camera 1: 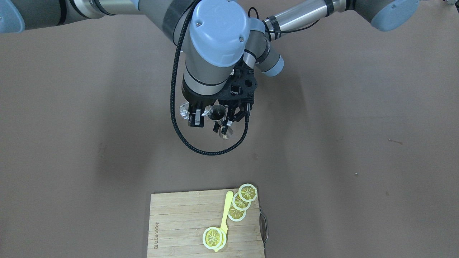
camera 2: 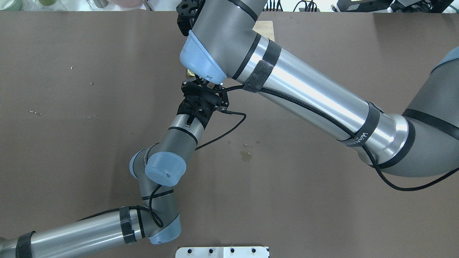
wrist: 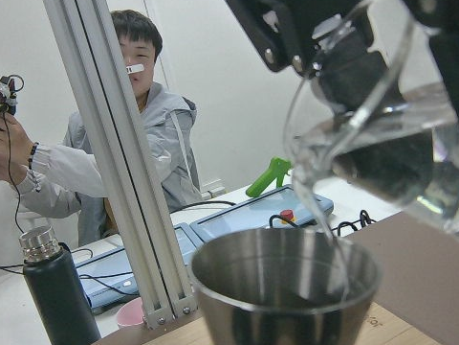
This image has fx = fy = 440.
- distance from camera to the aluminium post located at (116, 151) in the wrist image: 50.7 cm
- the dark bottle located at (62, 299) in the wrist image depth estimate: 66.5 cm
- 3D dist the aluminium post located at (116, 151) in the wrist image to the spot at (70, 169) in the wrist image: 67.7 cm
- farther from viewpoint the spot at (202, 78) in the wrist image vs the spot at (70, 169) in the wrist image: The spot at (202, 78) in the wrist image
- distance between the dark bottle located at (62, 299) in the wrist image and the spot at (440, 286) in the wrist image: 51.9 cm
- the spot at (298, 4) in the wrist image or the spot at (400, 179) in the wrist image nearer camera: The spot at (400, 179) in the wrist image
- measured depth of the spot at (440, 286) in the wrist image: 50.2 cm
